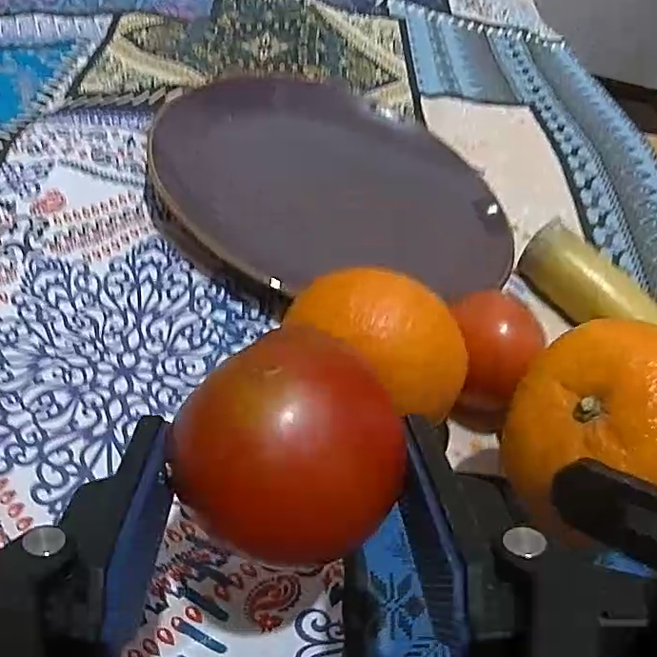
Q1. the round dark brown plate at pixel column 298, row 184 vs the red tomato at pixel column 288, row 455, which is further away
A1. the round dark brown plate

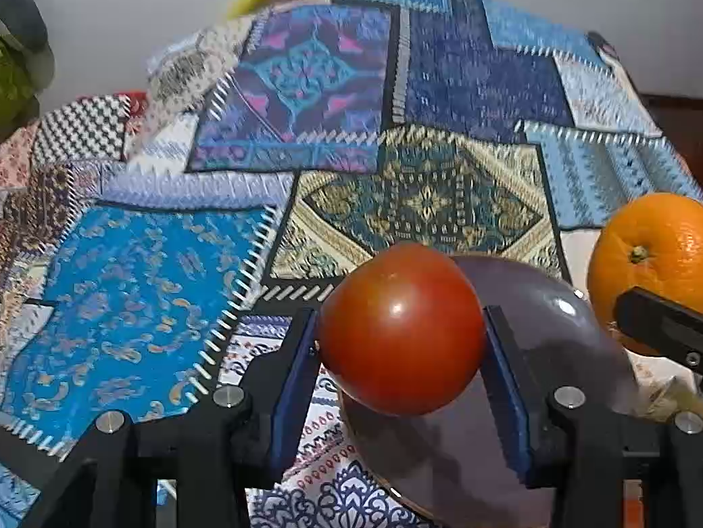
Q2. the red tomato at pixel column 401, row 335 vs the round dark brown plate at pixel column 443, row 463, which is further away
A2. the round dark brown plate

